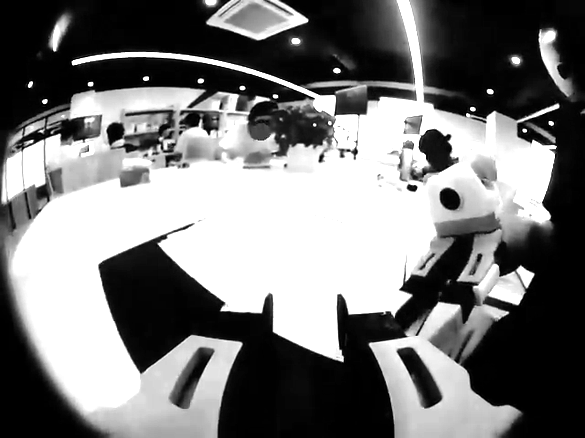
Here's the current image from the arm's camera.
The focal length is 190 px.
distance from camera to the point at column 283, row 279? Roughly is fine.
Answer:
189 millimeters.
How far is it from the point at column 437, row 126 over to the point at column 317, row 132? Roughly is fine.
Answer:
About 5234 millimeters apart.
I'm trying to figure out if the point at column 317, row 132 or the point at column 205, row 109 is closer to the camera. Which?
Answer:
The point at column 317, row 132, it seems.
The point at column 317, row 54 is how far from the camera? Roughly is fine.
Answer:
I'd estimate 3132 millimeters.
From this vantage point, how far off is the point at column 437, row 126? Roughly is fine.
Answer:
The point at column 437, row 126 sits about 3893 millimeters away.
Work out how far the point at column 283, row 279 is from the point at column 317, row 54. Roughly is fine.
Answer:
4610 millimeters or so.
